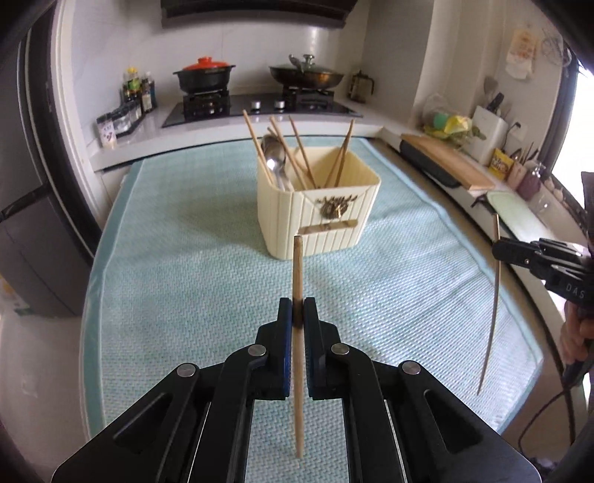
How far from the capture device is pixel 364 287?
0.33 metres

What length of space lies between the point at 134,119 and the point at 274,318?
2.945ft

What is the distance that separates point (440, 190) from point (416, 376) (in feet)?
2.29

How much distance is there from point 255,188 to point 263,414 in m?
0.41

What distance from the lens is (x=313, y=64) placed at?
0.76 metres

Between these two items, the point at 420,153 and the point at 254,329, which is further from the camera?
the point at 420,153

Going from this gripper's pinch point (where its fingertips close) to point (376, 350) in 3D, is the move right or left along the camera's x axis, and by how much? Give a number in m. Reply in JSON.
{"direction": "right", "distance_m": 0.105}

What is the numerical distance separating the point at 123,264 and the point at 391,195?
59.0cm

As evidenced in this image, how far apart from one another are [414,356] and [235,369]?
285 mm

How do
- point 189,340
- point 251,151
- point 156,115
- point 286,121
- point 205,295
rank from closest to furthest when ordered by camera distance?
1. point 189,340
2. point 205,295
3. point 251,151
4. point 286,121
5. point 156,115

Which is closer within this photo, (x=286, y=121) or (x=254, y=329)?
(x=254, y=329)

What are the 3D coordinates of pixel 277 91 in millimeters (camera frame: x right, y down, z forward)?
(-94, -832, 1027)

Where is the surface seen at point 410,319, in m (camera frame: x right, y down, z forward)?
(0.171, 0.109, 0.298)

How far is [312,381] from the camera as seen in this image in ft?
0.22

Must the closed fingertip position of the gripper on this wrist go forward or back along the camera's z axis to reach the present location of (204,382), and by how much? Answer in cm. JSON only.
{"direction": "back", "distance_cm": 6.6}

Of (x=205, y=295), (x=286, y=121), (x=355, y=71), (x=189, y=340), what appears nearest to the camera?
(x=189, y=340)

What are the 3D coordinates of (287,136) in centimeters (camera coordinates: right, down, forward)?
(-2.3, -34.7, 67.1)

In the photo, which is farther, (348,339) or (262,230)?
(262,230)

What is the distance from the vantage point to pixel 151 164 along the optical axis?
0.53 metres

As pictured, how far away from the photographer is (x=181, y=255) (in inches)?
13.22

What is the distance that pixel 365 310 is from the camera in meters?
0.30

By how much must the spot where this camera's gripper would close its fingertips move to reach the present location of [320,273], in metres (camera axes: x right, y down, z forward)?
(0.038, 0.006, 0.210)

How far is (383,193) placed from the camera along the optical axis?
51.9 cm

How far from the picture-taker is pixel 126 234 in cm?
35.4

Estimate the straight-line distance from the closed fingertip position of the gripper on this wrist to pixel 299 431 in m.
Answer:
0.08

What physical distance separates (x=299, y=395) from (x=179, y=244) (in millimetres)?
327

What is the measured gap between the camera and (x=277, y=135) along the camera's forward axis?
32.9 centimetres
